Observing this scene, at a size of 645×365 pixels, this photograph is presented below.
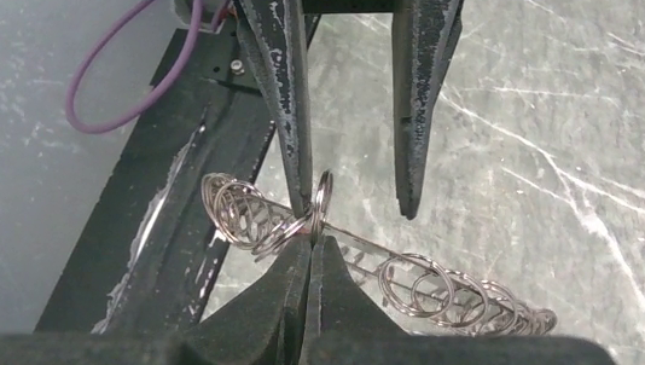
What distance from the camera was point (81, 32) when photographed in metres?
0.514

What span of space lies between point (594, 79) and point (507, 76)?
71 millimetres

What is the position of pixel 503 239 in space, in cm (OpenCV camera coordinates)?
(13.5, 4.3, 38.8)

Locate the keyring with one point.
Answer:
(441,293)

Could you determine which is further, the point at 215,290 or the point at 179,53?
the point at 179,53

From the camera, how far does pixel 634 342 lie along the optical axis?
349 millimetres

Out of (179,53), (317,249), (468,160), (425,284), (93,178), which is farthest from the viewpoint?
(179,53)

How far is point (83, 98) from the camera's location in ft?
1.581

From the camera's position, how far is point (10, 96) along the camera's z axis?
49.5cm

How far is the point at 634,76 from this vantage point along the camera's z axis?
1.400 ft

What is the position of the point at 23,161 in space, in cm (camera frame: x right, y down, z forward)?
(-26.3, -1.9, 46.3)

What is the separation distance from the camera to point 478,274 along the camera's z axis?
38.0 centimetres

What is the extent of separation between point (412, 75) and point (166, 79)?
0.375 m

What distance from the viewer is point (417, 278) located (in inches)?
14.82

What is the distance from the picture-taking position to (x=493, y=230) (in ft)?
1.285

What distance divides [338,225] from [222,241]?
9.2 cm

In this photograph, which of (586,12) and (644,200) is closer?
(644,200)

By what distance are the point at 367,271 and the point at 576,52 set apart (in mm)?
262
